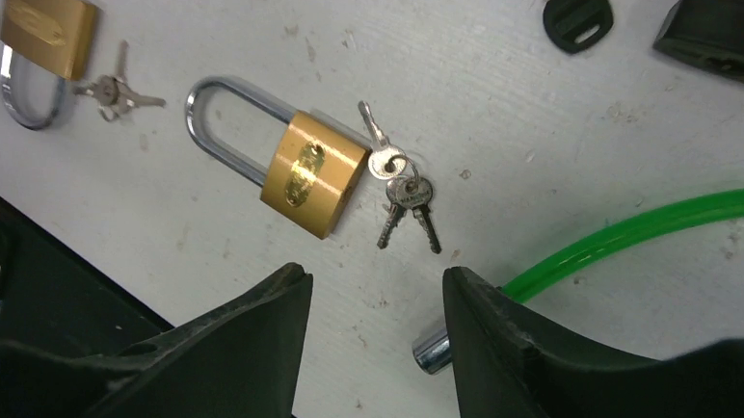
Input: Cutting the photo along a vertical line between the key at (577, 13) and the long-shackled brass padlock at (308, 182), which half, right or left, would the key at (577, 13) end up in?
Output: right
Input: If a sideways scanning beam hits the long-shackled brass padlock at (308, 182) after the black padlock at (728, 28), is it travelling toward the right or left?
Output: left
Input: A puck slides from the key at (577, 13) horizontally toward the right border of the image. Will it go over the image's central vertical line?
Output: no
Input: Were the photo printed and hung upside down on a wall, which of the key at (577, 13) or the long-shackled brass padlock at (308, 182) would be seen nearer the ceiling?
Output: the long-shackled brass padlock
